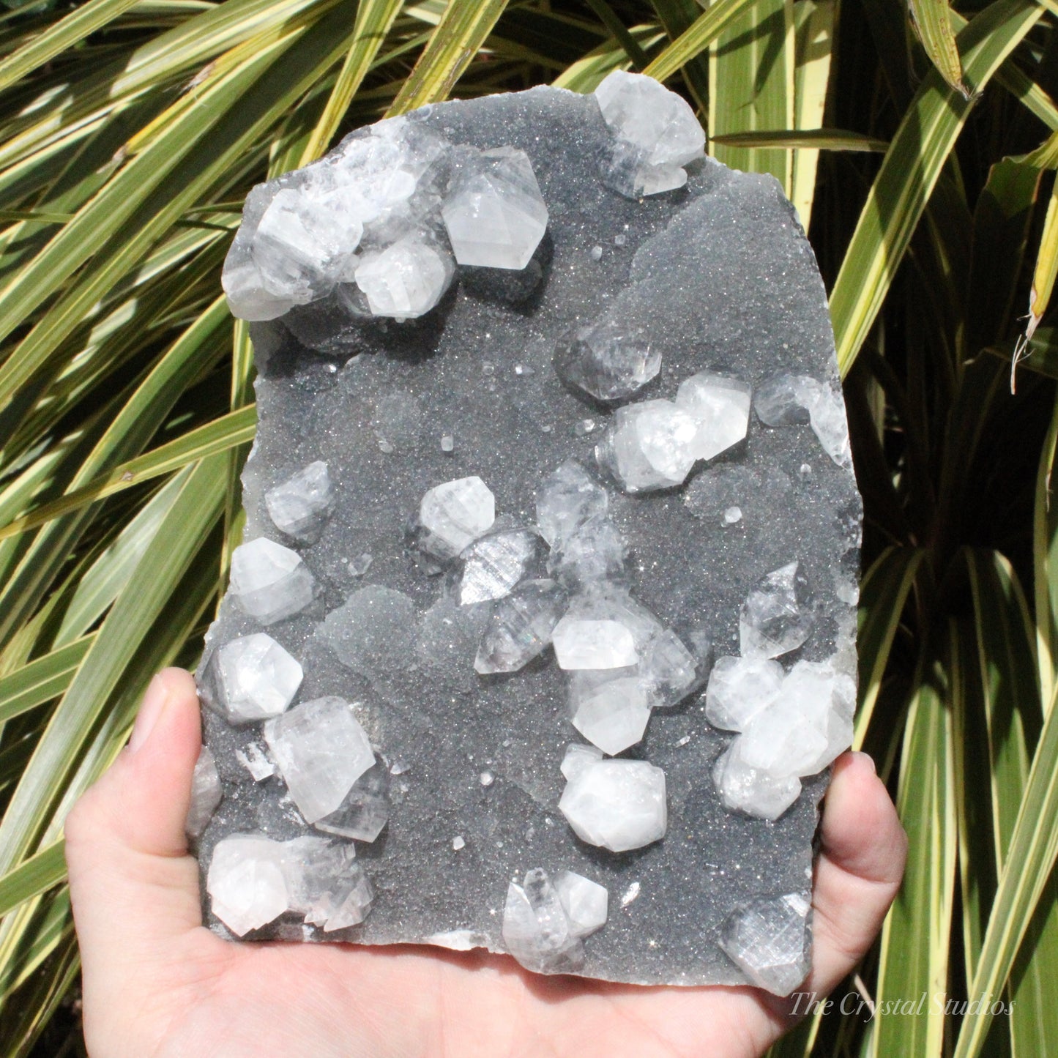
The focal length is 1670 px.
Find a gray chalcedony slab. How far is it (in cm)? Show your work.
Position in the image: (515, 438)
Edges: (490, 946), (598, 108)
Span in pixels = sqrt((598 - 490)**2 + (946 - 108)**2) = 845 px
Actual span ~ 16.7 cm
Depth = focal length * actual span / span in pixels = 1670 * 16.7 / 845 = 33.0 cm
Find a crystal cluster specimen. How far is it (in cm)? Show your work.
Position in the image: (535, 548)
Edges: (529, 967), (542, 91)
Span in pixels = sqrt((542 - 529)**2 + (967 - 91)**2) = 876 px
Actual span ~ 17.3 cm
Depth = focal length * actual span / span in pixels = 1670 * 17.3 / 876 = 33.0 cm
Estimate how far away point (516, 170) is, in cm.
32.1
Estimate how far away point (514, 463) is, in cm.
33.5
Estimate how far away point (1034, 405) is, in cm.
45.1
